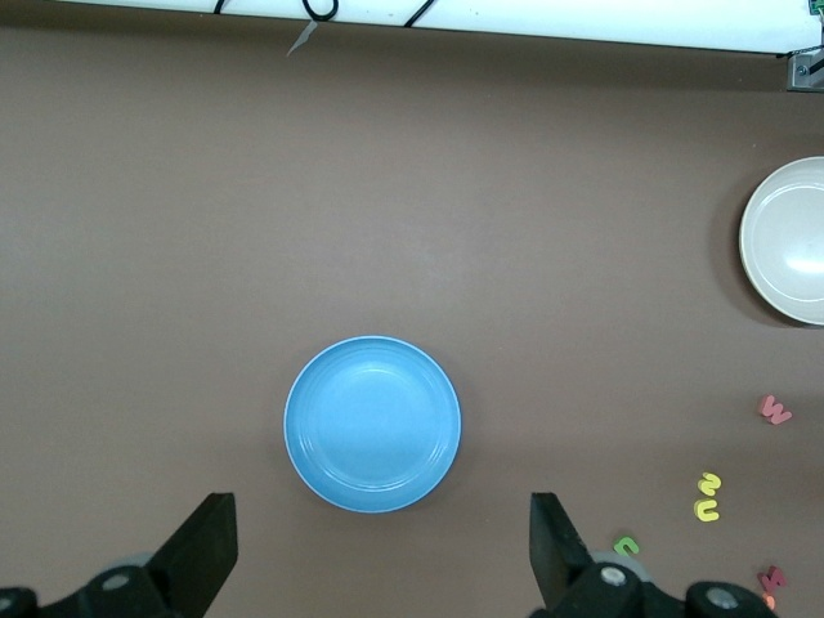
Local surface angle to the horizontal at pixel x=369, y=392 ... 1°
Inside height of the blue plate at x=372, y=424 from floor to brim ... 0.015 m
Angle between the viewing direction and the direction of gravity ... 2°
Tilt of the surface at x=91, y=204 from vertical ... 90°
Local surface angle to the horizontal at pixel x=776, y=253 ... 2°
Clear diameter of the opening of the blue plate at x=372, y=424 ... 0.186 m
